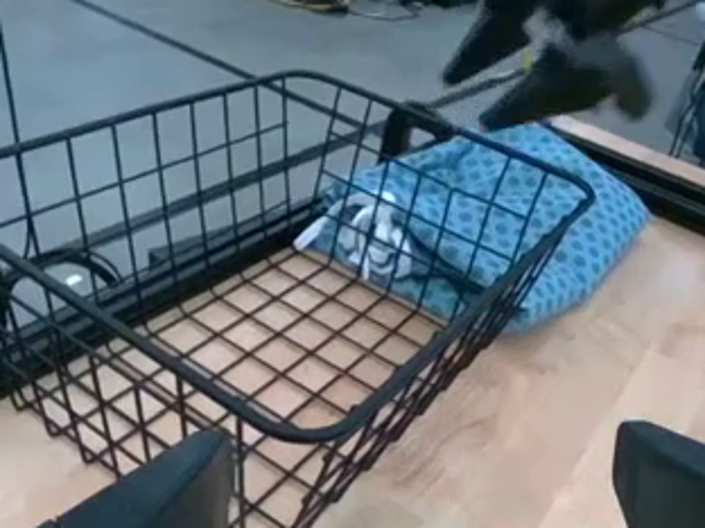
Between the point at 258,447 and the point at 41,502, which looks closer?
the point at 41,502

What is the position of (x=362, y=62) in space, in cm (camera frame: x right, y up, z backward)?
(5.1, 98.7, -369.2)

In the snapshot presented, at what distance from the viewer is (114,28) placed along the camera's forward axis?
357.1cm

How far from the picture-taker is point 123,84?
9.935 feet

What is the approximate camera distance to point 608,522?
1.249 feet

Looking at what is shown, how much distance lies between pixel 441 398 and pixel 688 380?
18.7 cm

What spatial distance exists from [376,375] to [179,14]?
373.3 centimetres

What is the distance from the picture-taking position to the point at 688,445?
0.302ft

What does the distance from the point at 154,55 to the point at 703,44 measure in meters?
2.73

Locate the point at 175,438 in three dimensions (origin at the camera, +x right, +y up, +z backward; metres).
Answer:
(-0.093, -0.092, -0.379)

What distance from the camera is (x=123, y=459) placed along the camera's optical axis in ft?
1.19

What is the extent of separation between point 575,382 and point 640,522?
0.40 meters

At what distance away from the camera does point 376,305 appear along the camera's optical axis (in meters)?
0.51

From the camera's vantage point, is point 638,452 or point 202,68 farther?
point 202,68

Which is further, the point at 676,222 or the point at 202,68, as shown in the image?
the point at 202,68

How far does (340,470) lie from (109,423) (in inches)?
4.94

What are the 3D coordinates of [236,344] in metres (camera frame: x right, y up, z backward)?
(-0.072, -0.050, -0.450)

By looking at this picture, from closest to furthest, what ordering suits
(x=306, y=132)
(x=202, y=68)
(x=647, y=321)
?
(x=647, y=321) < (x=306, y=132) < (x=202, y=68)

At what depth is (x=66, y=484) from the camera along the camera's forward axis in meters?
0.34

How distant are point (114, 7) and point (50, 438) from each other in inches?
149.36

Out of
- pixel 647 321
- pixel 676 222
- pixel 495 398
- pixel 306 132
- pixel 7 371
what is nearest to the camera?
pixel 7 371

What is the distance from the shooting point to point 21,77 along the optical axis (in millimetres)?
2915

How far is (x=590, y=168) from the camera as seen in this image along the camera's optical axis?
2.220ft
